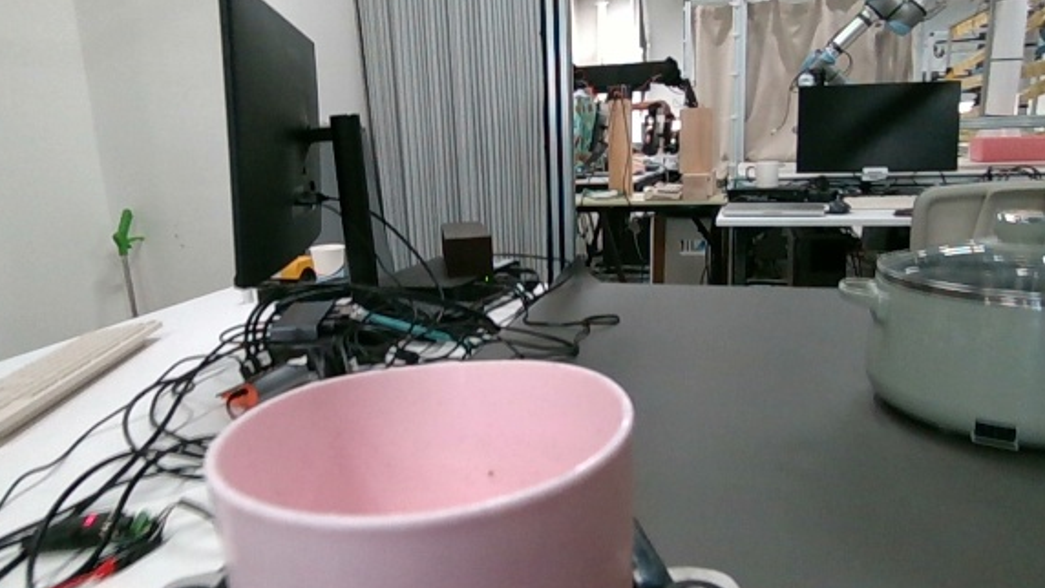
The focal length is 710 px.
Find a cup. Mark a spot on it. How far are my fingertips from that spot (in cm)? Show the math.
Where the fingertips would meet: pixel (462, 557), depth ≈ 16.4 cm
Cup: pixel (419, 550), depth ≈ 8.4 cm
Ahead = object depth - fingertip depth = 8.4 - 16.4 = -8.0 cm
Right of the fingertips ≈ 0.0 cm
Down from the fingertips ≈ -3.1 cm
Straight-line distance = √(ahead² + right² + down²) = √((-8.0)² + 0.0² + (-3.1)²) = 8.6 cm
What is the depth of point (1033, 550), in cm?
47.1
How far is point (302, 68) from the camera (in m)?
1.009
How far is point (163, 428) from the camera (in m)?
0.762
